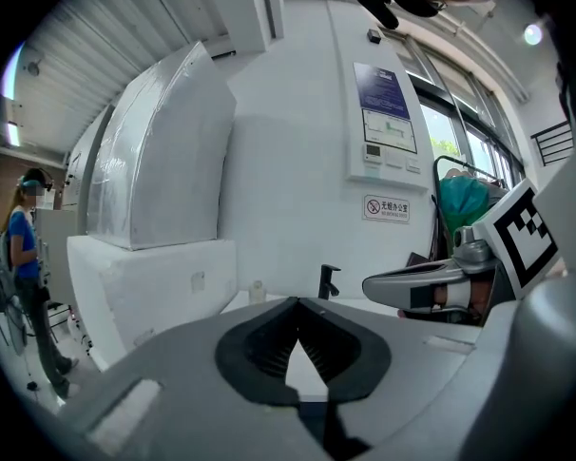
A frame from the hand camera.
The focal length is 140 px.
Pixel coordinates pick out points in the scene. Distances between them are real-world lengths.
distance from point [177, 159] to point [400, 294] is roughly 528 millimetres
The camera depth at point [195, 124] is 349 millimetres.
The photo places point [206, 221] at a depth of 490 millimetres.
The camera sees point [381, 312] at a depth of 446 millimetres.
